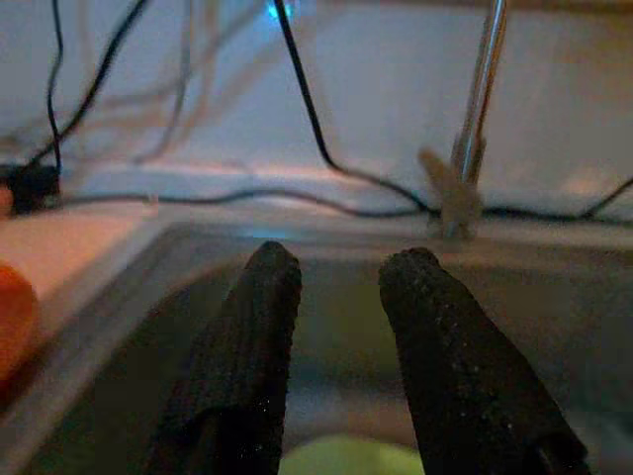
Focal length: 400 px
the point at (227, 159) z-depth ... 40.7 cm
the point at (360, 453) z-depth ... 33.9 cm
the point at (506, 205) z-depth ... 41.5 cm
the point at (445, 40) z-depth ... 35.1 cm
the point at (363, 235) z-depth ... 36.8 cm
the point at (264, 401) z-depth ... 6.2 cm
